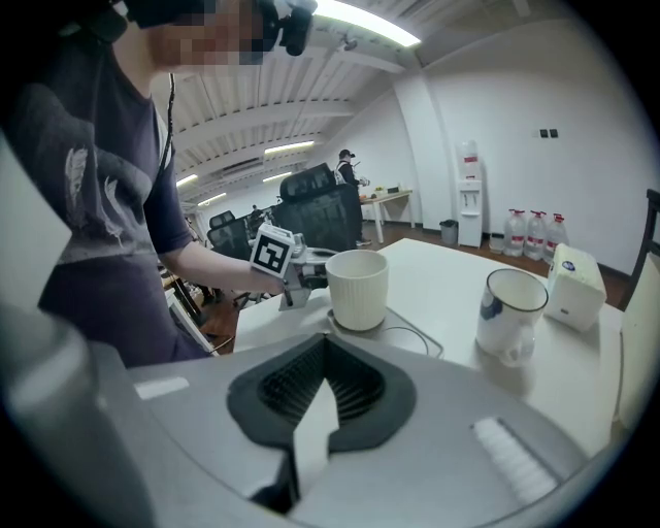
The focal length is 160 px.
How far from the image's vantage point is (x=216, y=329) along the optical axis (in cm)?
141.7

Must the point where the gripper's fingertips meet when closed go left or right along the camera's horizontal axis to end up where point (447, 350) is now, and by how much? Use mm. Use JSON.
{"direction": "right", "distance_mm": 166}

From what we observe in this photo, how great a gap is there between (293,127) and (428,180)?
2.967 m

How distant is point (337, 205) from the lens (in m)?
0.798

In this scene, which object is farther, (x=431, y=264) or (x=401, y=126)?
(x=401, y=126)

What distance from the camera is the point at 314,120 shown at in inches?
104.39

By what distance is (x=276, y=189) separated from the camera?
447.1 cm

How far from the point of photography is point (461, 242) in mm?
1621

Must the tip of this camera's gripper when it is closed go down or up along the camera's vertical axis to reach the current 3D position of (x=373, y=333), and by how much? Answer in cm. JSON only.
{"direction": "down", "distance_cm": 5.1}

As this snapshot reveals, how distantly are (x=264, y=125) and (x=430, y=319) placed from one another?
12.128 ft

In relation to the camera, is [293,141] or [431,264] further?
[293,141]

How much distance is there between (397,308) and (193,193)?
5.591m

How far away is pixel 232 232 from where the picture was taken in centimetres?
161.5

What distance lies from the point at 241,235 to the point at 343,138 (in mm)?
3094

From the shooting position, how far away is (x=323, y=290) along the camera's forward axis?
0.364 metres

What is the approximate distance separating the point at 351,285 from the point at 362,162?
11.414 feet

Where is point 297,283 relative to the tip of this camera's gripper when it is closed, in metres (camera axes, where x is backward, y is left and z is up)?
(-0.162, 0.048, 0.015)

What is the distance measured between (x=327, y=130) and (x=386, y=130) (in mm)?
1867

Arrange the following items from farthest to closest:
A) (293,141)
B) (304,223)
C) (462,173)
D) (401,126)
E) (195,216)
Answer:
(195,216) > (293,141) > (401,126) > (462,173) > (304,223)

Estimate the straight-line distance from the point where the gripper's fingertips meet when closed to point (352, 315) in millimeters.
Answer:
106

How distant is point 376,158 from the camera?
8.291ft

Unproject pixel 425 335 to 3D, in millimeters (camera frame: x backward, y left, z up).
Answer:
(-175, -127, -98)

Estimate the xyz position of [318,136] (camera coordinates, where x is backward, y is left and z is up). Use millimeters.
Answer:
(-3396, 278, 3233)

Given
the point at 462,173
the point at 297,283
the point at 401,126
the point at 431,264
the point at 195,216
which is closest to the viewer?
the point at 297,283

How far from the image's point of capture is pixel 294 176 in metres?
0.788

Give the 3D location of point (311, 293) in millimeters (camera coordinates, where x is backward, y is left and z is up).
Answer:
(-361, 40, -75)

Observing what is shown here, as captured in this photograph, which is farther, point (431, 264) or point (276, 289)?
point (431, 264)
